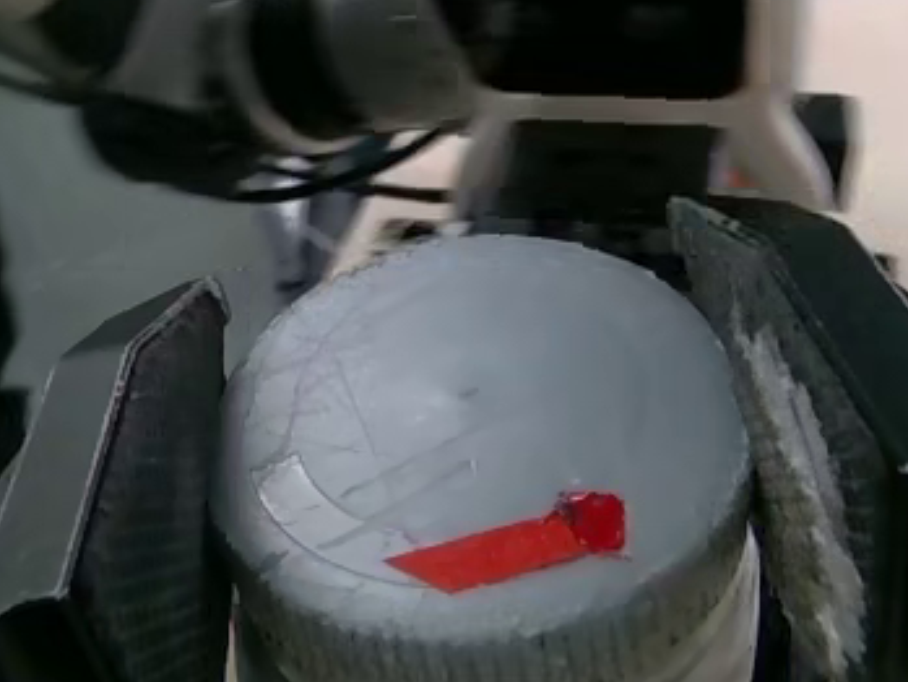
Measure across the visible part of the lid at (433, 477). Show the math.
Real size ~ 4.2 cm
Opposite edges: (217, 477), (747, 477)
Apparent size = 747 - 217 = 530 px
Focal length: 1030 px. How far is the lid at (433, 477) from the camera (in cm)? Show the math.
Distance = focal length * real size / apparent size = 1030 * 4.2 / 530 = 8.2 cm
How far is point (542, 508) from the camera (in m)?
0.08
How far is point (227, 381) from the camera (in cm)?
10.0
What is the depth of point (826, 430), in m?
0.07
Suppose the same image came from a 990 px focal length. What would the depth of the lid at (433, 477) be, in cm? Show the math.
Distance = focal length * real size / apparent size = 990 * 4.2 / 530 = 7.8 cm
